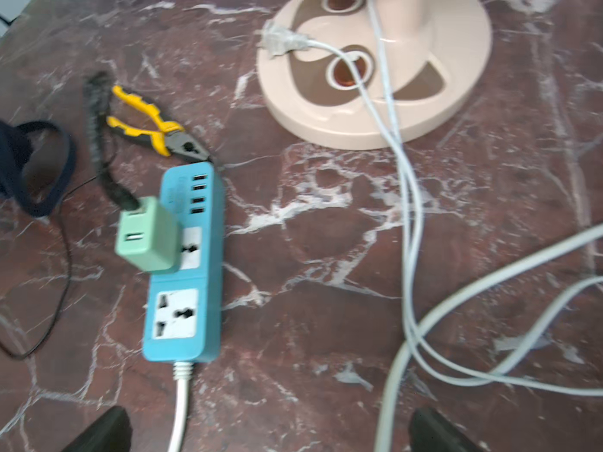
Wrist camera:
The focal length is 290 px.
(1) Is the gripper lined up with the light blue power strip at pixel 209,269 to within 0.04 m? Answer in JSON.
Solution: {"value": false}
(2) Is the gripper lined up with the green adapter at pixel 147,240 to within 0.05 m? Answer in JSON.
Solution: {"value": false}
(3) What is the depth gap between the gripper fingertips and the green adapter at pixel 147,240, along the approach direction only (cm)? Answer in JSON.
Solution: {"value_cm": 11.3}
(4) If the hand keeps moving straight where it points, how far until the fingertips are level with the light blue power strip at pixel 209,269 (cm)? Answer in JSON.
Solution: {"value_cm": 13.9}
